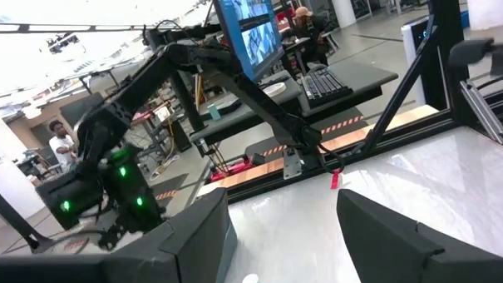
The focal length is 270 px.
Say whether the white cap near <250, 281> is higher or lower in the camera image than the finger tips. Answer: Lower
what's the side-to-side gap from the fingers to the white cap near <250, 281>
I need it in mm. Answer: 24 mm left
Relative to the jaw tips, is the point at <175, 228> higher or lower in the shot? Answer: Lower
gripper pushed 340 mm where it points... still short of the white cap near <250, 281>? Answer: No
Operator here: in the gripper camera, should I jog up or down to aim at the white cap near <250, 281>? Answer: Down
